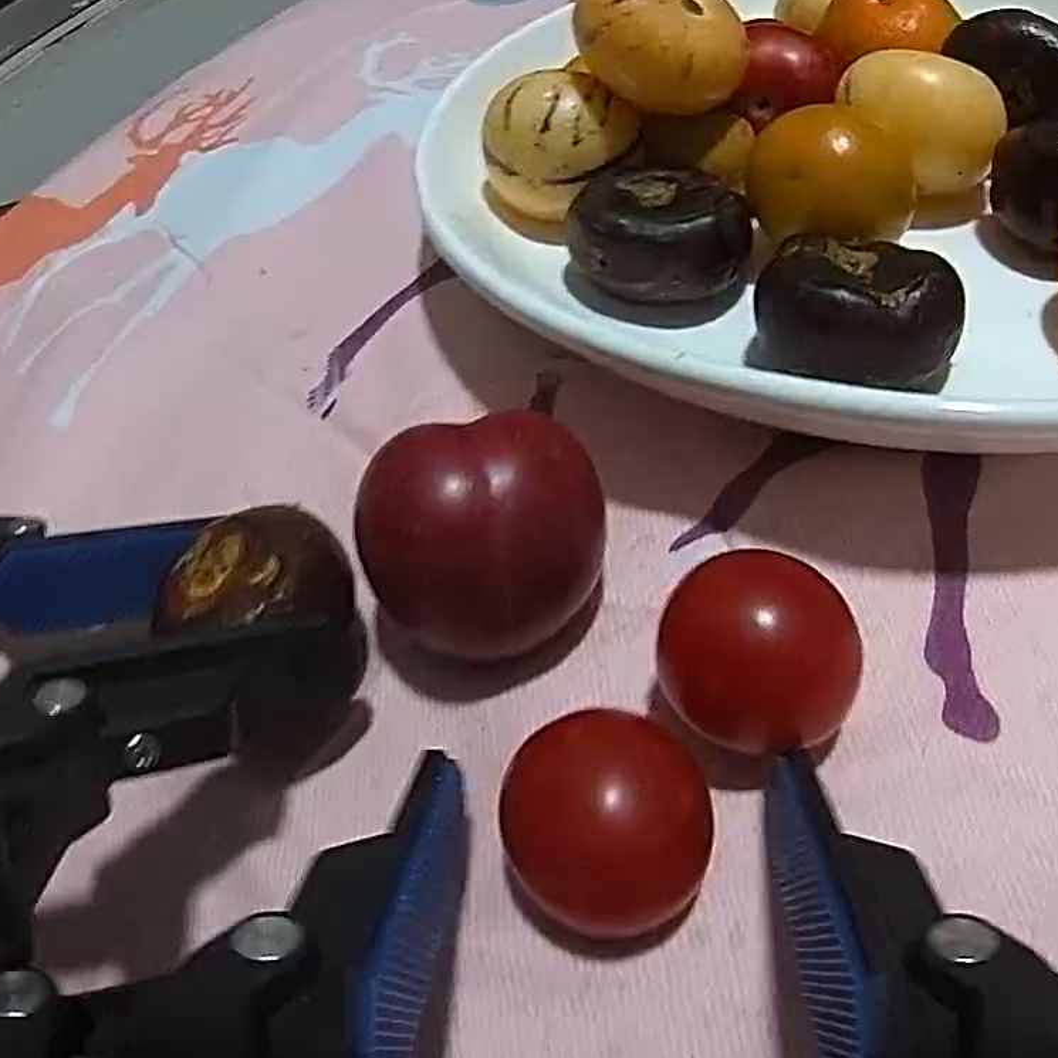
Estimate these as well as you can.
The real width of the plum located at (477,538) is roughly 4.0 cm.
